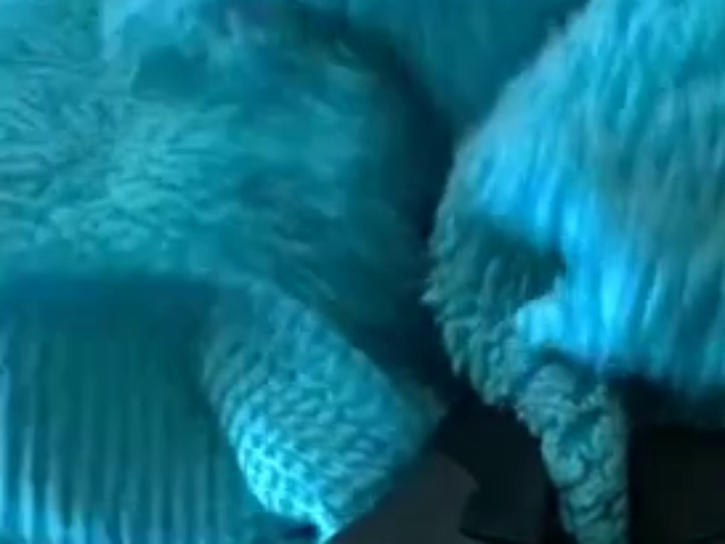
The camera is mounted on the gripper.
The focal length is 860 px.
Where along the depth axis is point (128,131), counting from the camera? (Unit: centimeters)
Estimated at 10.9 centimetres.

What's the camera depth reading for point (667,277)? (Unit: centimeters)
It's 7.8 centimetres away.

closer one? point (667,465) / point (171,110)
It looks like point (667,465) is nearer.

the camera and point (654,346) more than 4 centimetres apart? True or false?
true

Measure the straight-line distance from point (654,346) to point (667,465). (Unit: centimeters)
Straight line: 1.4 centimetres.

